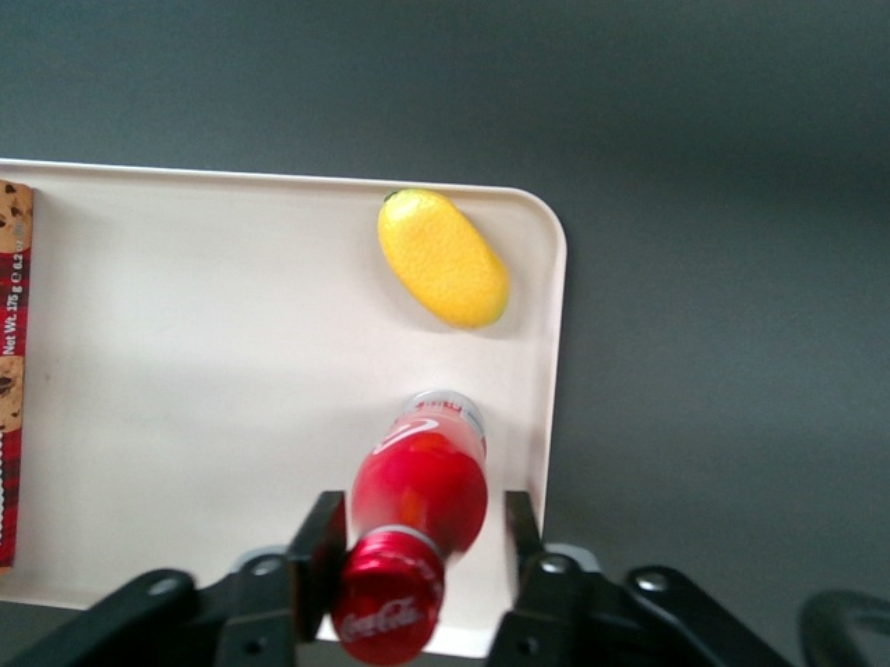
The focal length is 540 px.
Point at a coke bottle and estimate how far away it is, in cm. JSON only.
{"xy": [417, 500], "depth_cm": 15.7}
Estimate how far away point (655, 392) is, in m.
0.304
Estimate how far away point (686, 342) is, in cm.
30.2
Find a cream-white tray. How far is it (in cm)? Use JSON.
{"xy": [209, 348], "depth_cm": 32.1}
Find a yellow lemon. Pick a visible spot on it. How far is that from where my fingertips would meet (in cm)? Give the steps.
Where the fingertips would meet: at (417, 518), depth ≈ 15.5 cm
Yellow lemon: at (442, 259), depth ≈ 26.3 cm
Forward = object depth − fingertip depth = 26.3 − 15.5 = 10.8 cm
Right of the fingertips ≈ 0.6 cm
Down from the fingertips ≈ -9.0 cm
Total distance = √(forward² + right² + down²) = √(10.8² + 0.6² + (-9.0)²) = 14.1 cm
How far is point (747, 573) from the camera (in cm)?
30.4
